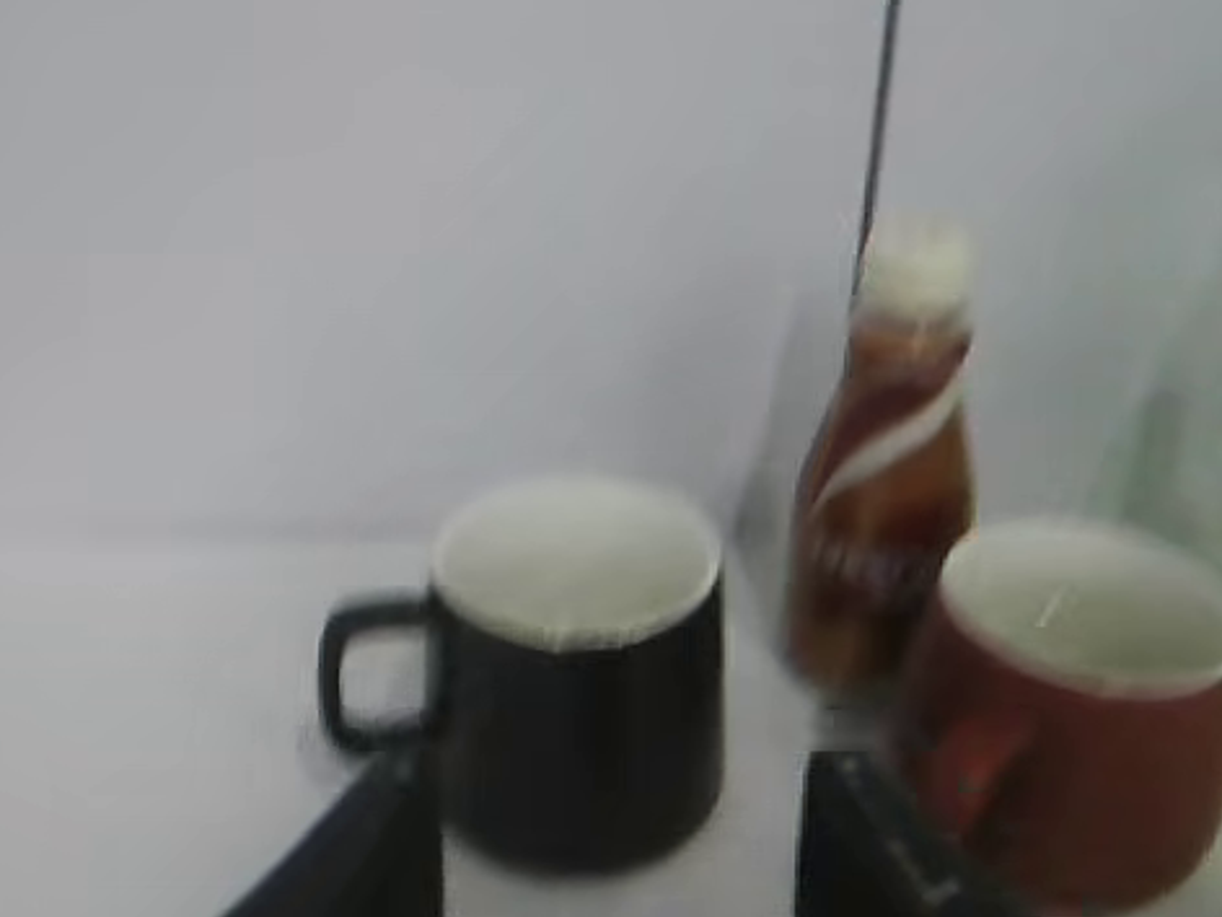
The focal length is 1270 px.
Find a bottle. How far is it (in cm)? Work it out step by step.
Location: (881, 506)
Edge pixels: (830, 689), (962, 231)
Size in pixels = √((962 − 830)² + (689 − 231)²) = 477 px
Physical size ≈ 15.7 cm
Depth = focal length × physical size / size in pixels = 1270 × 15.7 / 477 = 41.8 cm
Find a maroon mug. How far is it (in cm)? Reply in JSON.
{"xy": [1070, 711], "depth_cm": 31.8}
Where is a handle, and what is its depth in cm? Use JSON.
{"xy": [961, 770], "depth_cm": 31.6}
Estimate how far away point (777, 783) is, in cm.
40.3
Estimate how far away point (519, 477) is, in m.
0.513
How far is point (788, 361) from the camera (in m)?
0.489
